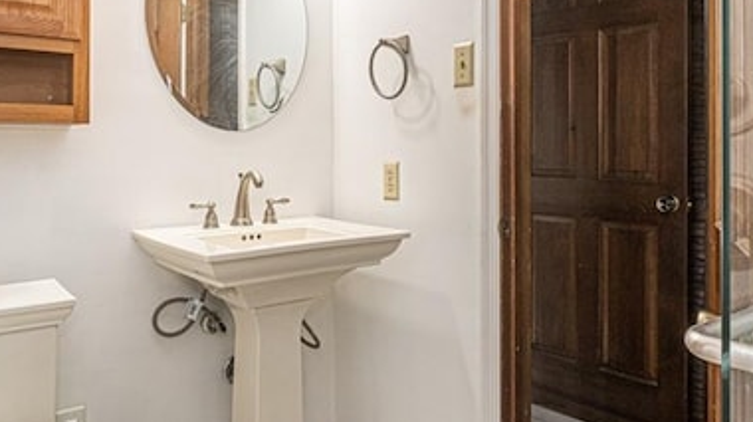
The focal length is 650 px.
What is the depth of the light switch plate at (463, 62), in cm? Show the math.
Opposite edges: (463, 42), (463, 88)
Physical size ≈ 13.7 cm
Size in pixels = 88 − 42 = 46 px
Depth = focal length × physical size ÷ size in pixels = 650 × 13.7 ÷ 46 = 193.6 cm
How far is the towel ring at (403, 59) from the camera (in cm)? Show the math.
Opposite edges: (389, 37), (389, 101)
Physical size ≈ 21.0 cm
Size in pixels = 101 − 37 = 64 px
Depth = focal length × physical size ÷ size in pixels = 650 × 21.0 ÷ 64 = 213.3 cm
